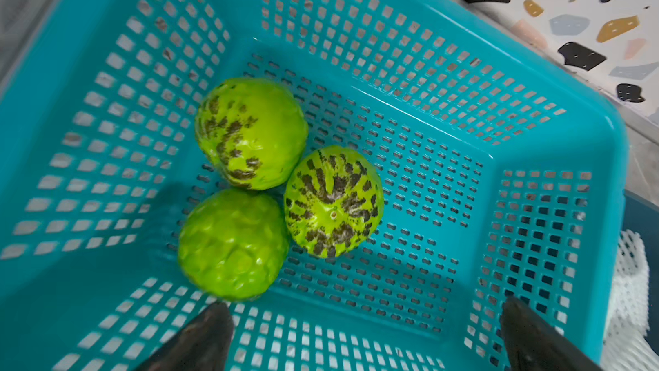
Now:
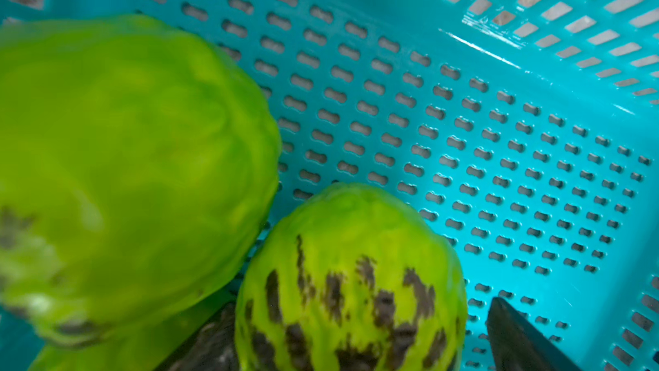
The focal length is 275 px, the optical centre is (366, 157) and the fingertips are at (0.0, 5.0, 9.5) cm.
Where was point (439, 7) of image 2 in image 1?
[369, 87]
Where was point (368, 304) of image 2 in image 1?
[343, 165]
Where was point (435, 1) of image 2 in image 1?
[368, 85]
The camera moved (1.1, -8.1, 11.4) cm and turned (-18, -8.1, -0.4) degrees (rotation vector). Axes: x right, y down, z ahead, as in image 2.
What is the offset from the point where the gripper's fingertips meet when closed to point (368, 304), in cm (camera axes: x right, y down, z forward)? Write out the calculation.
Same point in image 1: (343, 165)
Lens distortion: small
Without the rotation = (343, 165) rotated by (18, 8.1, 0.4) degrees = (382, 76)
Disparity in y = 76 - 304 = -228 px
Pixels from centre = 76 - 157 = -81 px
Depth = (focal length × move down - pixels from centre × move ahead) / disparity = (275 × (-8.1) - (-81) × 11.4) / (-228) = (-2227.5 - (-923.4)) / (-228) = -1304.1 / (-228) = 5.7 cm
Right of the camera ≈ 0.0 cm
Down from the camera ≈ 2.9 cm
From the fingertips = (right, down, depth) - fingertips = (0.0, 2.9, 5.7) - (0.0, 5.0, 9.5) = (0.0, -2.1, -3.8) cm
Would the fingertips close on that exact spot? no
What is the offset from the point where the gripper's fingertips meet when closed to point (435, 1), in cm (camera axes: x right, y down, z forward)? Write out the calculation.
Same point in image 1: (368, 85)
Lens distortion: small
Without the rotation = (368, 85) rotated by (18, 8.1, 0.4) degrees = (412, -21)
Disparity in x = 412 - 435 = -23 px
Pixels from centre = 412 - 366 = 46 px
Depth = (focal length × move right - pixels from centre × move ahead) / disparity = (275 × 1.1 - 46 × 11.4) / (-23) = (302.5 - 524.4) / (-23) = -221.9 / (-23) = 9.6 cm
Right of the camera ≈ 2.4 cm
Down from the camera ≈ -5.1 cm
From the fingertips = (right, down, depth) - fingertips = (2.4, -5.1, 9.6) - (0.0, 5.0, 9.5) = (2.4, -10.1, 0.1) cm
Would the fingertips close on that exact spot? no
